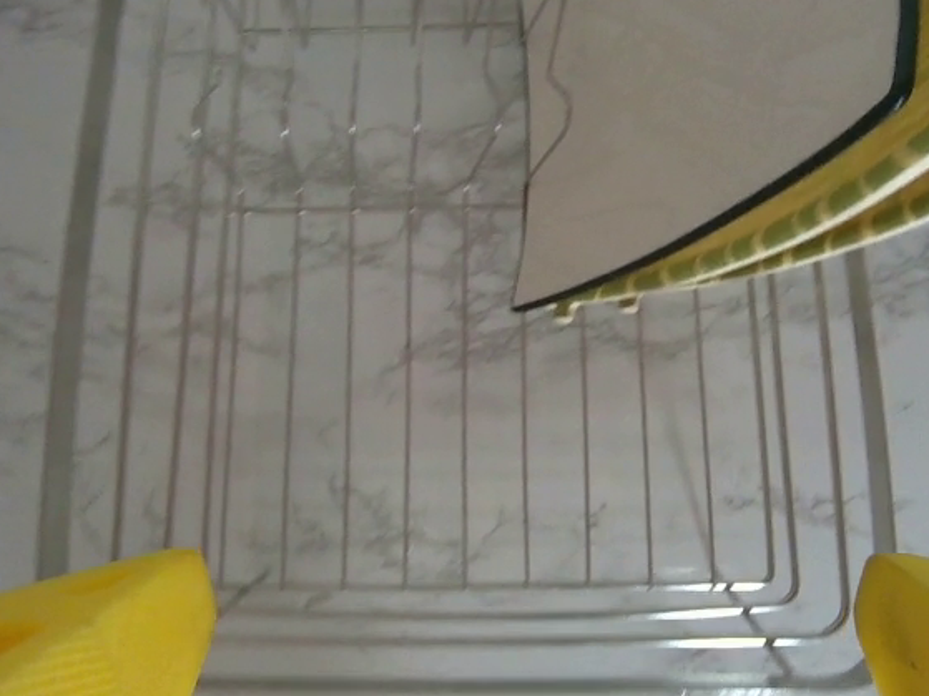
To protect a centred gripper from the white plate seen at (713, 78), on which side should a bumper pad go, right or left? Right
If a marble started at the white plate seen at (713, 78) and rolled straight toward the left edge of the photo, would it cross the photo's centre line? Yes
